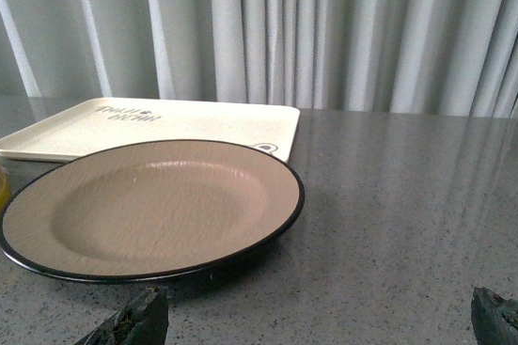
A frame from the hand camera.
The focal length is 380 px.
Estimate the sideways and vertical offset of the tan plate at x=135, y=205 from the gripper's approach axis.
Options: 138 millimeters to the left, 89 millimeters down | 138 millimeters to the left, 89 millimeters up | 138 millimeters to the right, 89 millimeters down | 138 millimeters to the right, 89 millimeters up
138 millimeters to the left, 89 millimeters down
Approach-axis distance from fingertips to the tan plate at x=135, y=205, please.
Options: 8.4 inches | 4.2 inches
8.4 inches
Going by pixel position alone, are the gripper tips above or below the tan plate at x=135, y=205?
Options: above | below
below
